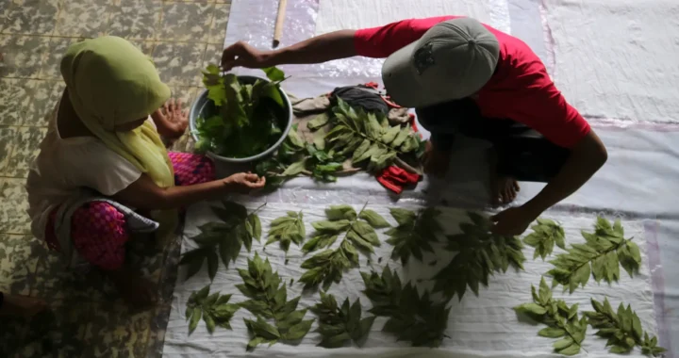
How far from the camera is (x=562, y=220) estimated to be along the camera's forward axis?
4.93 feet

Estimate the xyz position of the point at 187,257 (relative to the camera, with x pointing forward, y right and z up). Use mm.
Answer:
(1416, -429, -222)

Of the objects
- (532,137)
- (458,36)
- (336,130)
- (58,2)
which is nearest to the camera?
(458,36)

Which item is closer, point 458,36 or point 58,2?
point 458,36

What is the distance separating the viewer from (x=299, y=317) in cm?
134

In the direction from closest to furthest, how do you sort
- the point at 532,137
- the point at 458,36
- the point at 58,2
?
the point at 458,36 < the point at 532,137 < the point at 58,2

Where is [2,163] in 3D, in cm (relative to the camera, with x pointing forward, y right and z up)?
(156, -105, 5)

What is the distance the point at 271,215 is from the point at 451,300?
57cm

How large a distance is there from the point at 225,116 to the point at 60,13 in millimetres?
917

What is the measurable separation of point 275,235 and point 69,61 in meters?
0.69

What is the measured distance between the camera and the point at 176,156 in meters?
1.49

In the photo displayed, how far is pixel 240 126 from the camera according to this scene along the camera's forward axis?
1.47 m

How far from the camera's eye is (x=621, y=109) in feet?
5.56

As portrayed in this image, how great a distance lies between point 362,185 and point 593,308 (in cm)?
73

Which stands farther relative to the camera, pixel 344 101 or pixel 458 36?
pixel 344 101

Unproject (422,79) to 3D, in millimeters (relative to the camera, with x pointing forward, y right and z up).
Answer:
(1043, 171, 207)

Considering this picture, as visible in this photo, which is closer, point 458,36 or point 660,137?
point 458,36

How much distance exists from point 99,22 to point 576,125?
1.63m

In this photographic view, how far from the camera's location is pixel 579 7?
1.89 meters

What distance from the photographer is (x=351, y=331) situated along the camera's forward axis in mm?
1322

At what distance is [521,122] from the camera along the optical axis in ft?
3.83

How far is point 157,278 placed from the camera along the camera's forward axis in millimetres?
1413

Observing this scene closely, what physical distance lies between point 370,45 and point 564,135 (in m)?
0.51
